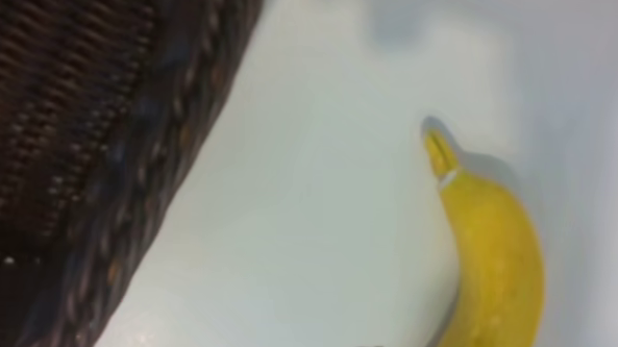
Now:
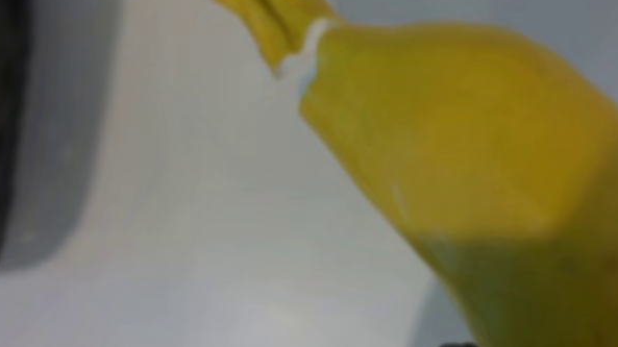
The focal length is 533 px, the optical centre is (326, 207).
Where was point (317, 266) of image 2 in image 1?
[336, 307]
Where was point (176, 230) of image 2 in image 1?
[248, 265]
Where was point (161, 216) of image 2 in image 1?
[240, 253]
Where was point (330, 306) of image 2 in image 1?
[339, 337]
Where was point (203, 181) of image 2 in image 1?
[275, 236]
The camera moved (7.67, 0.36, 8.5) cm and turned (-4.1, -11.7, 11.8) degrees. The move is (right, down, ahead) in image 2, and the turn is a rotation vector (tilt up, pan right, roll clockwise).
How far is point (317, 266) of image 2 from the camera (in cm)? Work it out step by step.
Match in image 1: (336, 307)
Lens distortion: small
Without the rotation = (336, 307) rotated by (4.1, 11.7, -11.8) degrees = (462, 255)
Parallax in x = 462 - 317 = 145 px
Pixels from centre = 462 - 326 = 136 px
Depth = (focal length * move right - pixels from centre * move ahead) / parallax = (533 * 7.67 - 136 * 8.5) / 145 = (4088.11 - 1156) / 145 = 2932.11 / 145 = 20.2 cm
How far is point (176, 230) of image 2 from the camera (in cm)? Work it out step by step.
Match in image 1: (248, 265)
Lens distortion: small
Without the rotation = (248, 265) rotated by (4.1, 11.7, -11.8) degrees = (366, 230)
Parallax in x = 366 - 176 = 190 px
Pixels from centre = 366 - 326 = 40 px
Depth = (focal length * move right - pixels from centre * move ahead) / parallax = (533 * 7.67 - 40 * 8.5) / 190 = (4088.11 - 340) / 190 = 3748.11 / 190 = 19.7 cm
